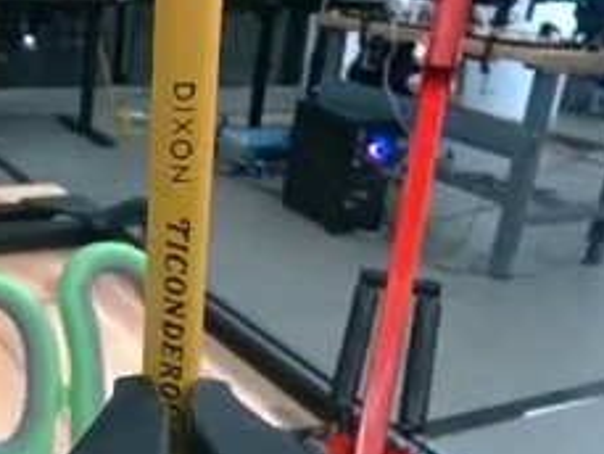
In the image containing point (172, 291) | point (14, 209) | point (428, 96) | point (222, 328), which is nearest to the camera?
point (172, 291)

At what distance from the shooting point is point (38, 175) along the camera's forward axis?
3598 mm

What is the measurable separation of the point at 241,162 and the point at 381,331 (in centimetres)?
391.6

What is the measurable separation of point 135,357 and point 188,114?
0.46 m

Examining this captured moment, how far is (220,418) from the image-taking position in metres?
0.09

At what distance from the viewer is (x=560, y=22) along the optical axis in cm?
376.7

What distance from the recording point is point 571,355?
9.537ft

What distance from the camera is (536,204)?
374.9cm

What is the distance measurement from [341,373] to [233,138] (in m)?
3.95

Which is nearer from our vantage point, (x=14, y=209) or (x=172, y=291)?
(x=172, y=291)

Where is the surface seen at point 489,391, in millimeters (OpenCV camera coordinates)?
(505, 465, 2563)

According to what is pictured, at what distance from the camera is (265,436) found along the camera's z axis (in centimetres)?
8.7

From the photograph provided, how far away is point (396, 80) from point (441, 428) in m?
2.11

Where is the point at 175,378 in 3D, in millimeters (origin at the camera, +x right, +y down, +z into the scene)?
(-16, 19, 104)

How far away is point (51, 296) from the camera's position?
1.989ft

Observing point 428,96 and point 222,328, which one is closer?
point 428,96

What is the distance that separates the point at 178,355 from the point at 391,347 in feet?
0.77

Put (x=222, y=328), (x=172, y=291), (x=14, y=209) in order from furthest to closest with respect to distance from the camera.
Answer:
(x=14, y=209)
(x=222, y=328)
(x=172, y=291)

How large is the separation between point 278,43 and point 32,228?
14.638ft

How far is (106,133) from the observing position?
4.49 m

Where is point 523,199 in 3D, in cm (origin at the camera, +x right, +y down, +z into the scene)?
(80.2, -9.9, 350.9)

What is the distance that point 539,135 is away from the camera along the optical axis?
344.5 centimetres
